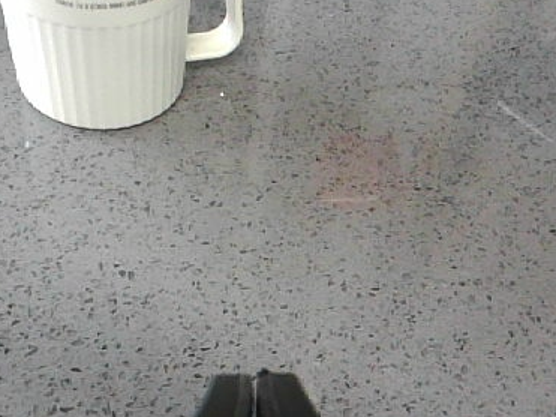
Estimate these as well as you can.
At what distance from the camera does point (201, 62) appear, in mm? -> Point (201, 62) sits about 373 mm away.
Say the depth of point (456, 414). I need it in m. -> That's 0.254 m.
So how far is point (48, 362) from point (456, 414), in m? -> Looks like 0.141 m.
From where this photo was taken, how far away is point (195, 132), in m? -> I'd estimate 0.337 m.
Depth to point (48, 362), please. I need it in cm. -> Point (48, 362) sits about 24.7 cm away.
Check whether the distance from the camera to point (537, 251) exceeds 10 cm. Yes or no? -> yes
